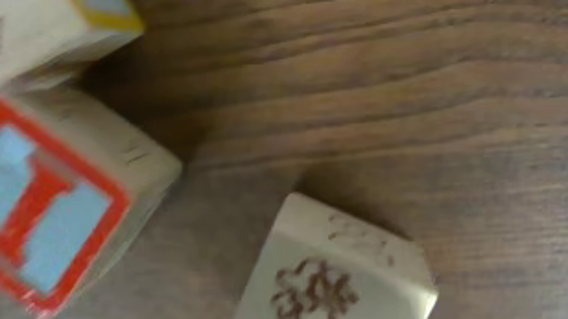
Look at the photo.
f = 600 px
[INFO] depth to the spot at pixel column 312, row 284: 0.101 metres.
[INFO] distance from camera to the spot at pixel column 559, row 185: 0.124 metres.
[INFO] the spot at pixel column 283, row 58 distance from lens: 0.126 metres.
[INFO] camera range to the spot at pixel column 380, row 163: 0.127 metres.
